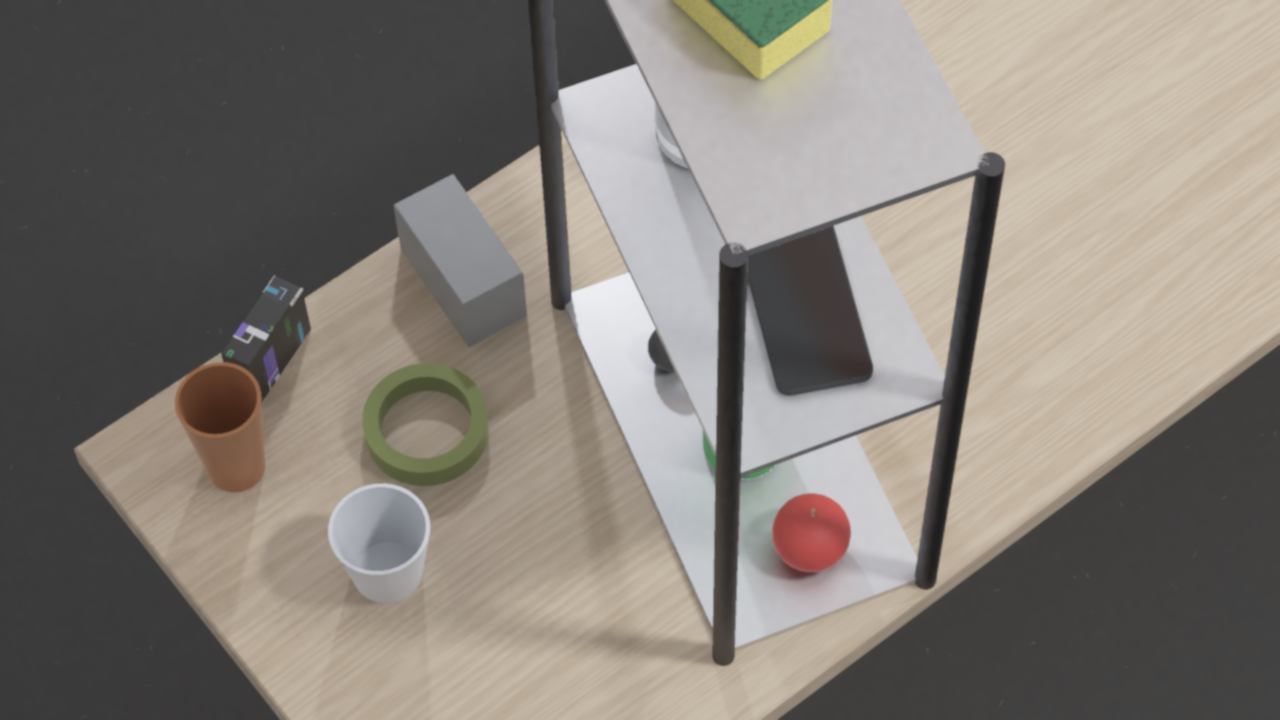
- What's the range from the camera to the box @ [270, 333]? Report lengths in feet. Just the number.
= 8.0
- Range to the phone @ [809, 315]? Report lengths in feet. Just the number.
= 7.1
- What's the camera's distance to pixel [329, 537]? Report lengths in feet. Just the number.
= 7.7
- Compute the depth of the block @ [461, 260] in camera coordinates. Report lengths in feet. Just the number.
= 8.1
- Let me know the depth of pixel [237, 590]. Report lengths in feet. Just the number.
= 7.9
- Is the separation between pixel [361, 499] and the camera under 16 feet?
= yes
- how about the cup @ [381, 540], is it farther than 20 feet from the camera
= no
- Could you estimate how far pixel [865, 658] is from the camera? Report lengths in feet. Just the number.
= 10.0
